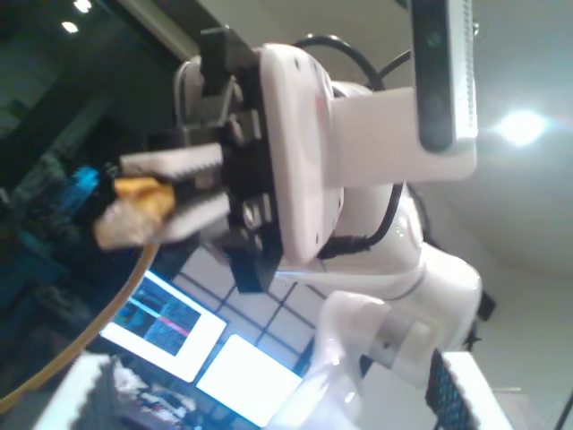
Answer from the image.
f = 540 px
Input: How far away does the surface at (x=124, y=115) sit from the point where this was shot? Answer in metres. Just the number.
Output: 3.21
Input: What is the distance between the camera and the surface at (x=514, y=333)? Answer in metres. Just the number.
Output: 3.51
Input: Give the depth of the surface at (x=95, y=145) relative to the camera. Answer in metres. Just the number.
Output: 3.12
